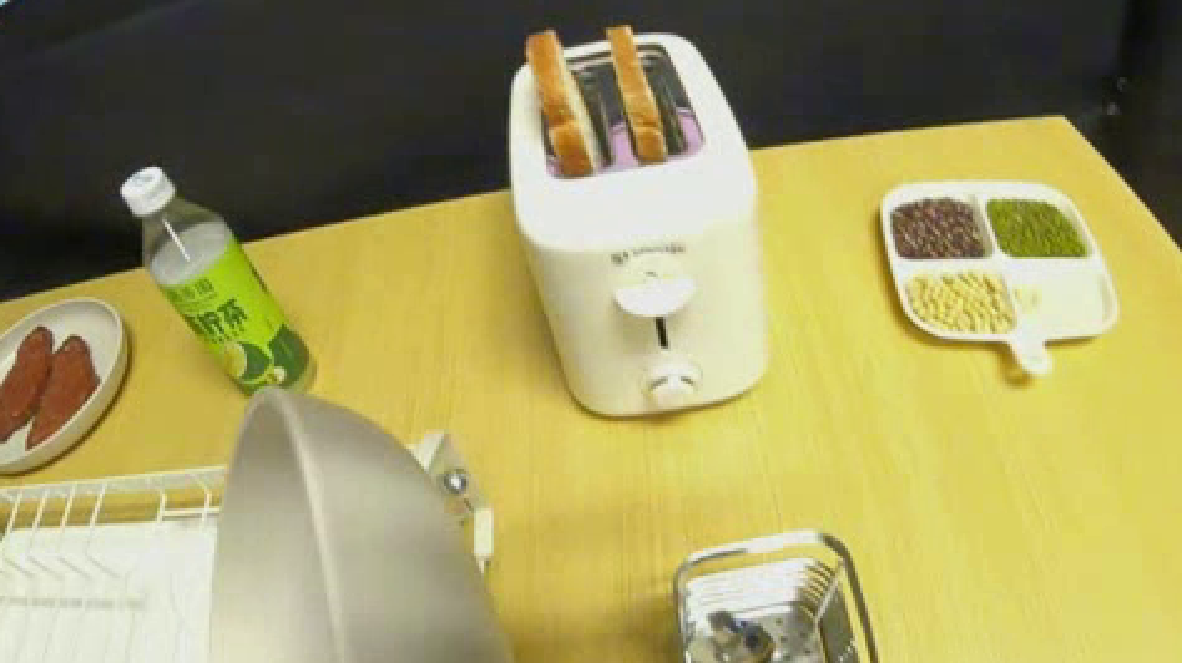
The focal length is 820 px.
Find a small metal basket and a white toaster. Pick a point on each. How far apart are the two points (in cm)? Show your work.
Small metal basket: at (779, 579), depth ~ 33.4 cm
White toaster: at (647, 230), depth ~ 36.5 cm
Difference in the image plane ~ 18.8 cm
Depth difference = 36.5 - 33.4 = 3.1 cm
Distance = sqrt(difference in the image plane**2 + depth difference**2) = sqrt(18.8**2 + 3.1**2) = 19.1 cm
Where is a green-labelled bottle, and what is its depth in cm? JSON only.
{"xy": [193, 255], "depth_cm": 45.9}
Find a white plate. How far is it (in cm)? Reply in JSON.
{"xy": [81, 317], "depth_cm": 67.8}
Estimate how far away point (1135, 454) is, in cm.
35.4
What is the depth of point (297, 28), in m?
0.614
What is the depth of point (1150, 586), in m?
0.303
